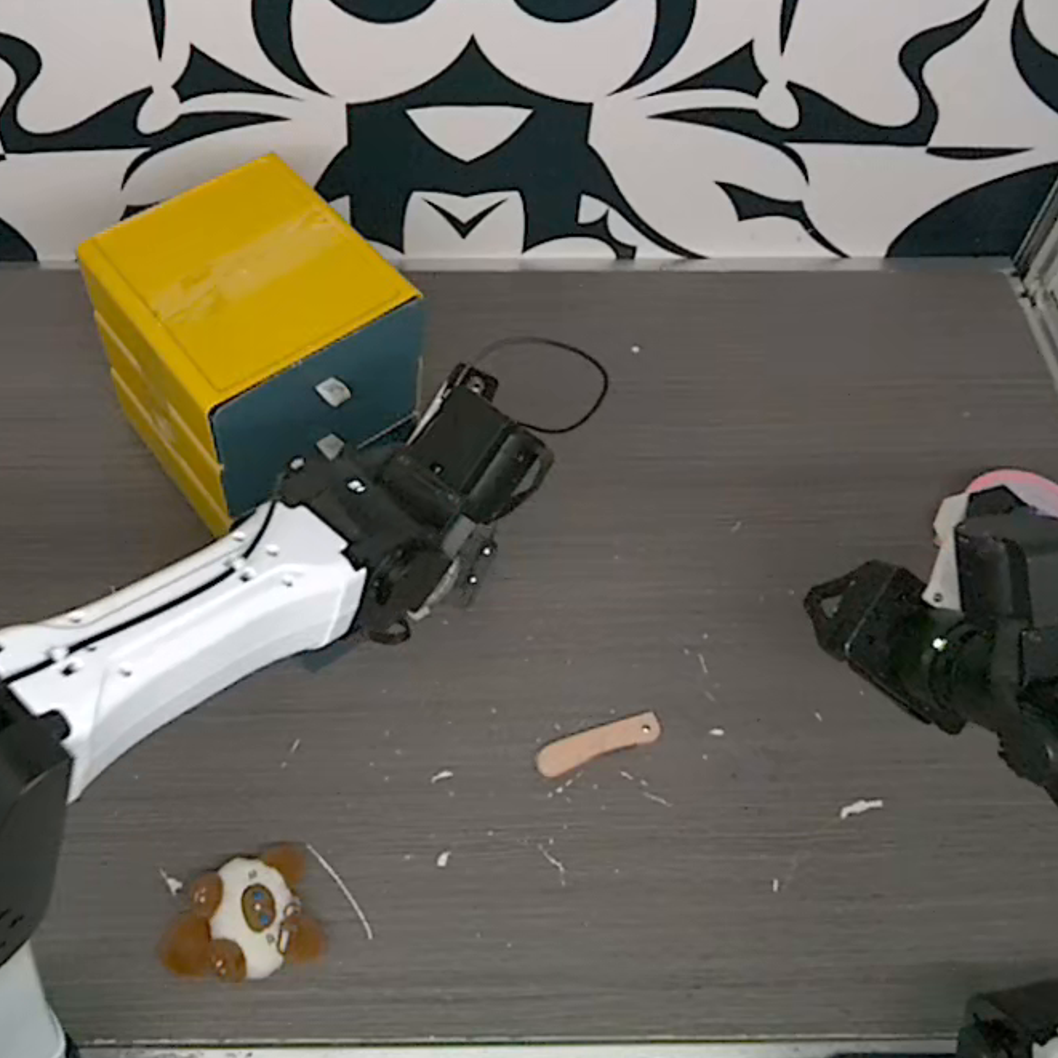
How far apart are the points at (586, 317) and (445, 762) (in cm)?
49.6
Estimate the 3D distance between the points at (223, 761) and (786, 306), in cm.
71.4
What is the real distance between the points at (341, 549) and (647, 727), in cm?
42.7
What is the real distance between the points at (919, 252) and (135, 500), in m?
0.968
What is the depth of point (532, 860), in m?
0.865
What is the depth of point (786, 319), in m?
1.228
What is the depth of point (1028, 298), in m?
1.244
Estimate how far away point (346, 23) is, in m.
1.064
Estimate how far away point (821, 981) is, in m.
0.813
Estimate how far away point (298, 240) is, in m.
0.936
